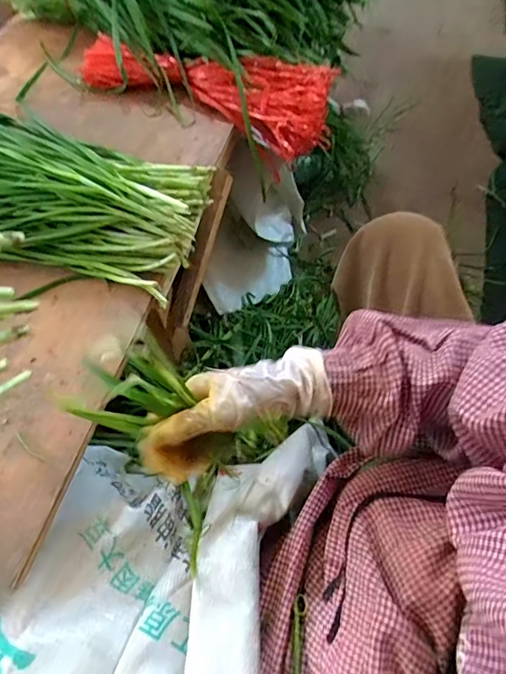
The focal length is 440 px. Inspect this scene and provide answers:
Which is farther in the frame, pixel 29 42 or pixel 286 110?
pixel 29 42

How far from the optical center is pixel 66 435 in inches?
15.40

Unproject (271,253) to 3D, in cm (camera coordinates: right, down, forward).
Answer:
(3.7, -16.5, 87.6)

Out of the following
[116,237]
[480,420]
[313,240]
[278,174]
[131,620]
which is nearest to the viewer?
[480,420]

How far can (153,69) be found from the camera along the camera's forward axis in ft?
1.89

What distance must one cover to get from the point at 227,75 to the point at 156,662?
61.9cm

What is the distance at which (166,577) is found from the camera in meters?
0.41

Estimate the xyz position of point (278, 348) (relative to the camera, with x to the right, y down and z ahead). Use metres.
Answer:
(0.043, 0.019, 0.738)

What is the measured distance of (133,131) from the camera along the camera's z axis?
575 mm

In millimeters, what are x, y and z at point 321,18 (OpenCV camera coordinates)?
(87, -403, 560)

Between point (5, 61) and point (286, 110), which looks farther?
point (5, 61)

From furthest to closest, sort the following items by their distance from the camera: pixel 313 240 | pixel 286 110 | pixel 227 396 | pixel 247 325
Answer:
pixel 313 240
pixel 247 325
pixel 286 110
pixel 227 396

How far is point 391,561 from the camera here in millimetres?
334

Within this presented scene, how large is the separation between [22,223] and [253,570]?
1.329 feet

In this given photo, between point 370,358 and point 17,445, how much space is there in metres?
0.31

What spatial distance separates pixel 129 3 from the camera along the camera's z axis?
57.0 centimetres

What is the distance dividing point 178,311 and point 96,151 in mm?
208

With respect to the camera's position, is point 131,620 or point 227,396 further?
point 131,620

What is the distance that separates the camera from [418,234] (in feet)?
1.67

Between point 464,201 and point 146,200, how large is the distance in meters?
0.80

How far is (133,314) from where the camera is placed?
17.76 inches

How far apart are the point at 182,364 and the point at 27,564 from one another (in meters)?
0.37

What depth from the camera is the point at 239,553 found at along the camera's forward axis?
38.1 centimetres
